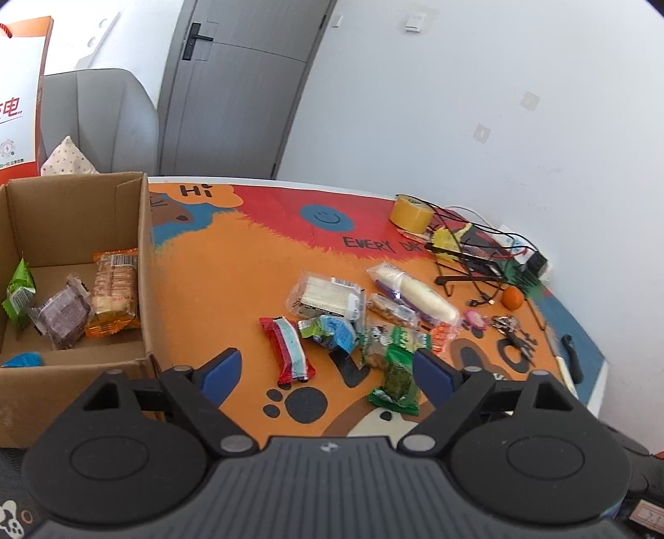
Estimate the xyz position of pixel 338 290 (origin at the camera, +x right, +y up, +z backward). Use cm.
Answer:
(0.6, -2.1, -31.3)

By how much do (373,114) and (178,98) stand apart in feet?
3.606

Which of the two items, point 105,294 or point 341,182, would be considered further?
point 341,182

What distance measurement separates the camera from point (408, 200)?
0.584 metres

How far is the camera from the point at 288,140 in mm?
1893

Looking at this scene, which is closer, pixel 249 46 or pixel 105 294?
pixel 105 294

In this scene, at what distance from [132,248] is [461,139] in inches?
37.79

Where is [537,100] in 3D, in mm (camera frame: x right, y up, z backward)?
(578, 480, -636)

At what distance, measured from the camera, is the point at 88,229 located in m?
0.224

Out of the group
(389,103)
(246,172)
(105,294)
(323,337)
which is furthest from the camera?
(246,172)

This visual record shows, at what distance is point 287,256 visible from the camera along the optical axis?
381mm

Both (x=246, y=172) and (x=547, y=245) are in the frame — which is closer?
(x=547, y=245)

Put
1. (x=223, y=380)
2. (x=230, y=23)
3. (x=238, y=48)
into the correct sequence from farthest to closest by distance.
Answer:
(x=238, y=48) > (x=230, y=23) > (x=223, y=380)

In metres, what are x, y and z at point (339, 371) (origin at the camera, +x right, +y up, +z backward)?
(0.007, -0.090, -0.266)

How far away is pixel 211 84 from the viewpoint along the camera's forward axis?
4.770 ft

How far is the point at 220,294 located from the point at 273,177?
191.1 centimetres

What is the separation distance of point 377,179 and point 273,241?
935 mm

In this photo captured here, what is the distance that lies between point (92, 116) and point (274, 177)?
1523 millimetres

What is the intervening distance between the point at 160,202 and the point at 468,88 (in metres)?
0.960

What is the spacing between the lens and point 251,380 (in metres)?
0.228

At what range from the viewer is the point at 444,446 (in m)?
0.057

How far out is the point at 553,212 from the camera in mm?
654

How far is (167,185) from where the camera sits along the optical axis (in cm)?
43.0
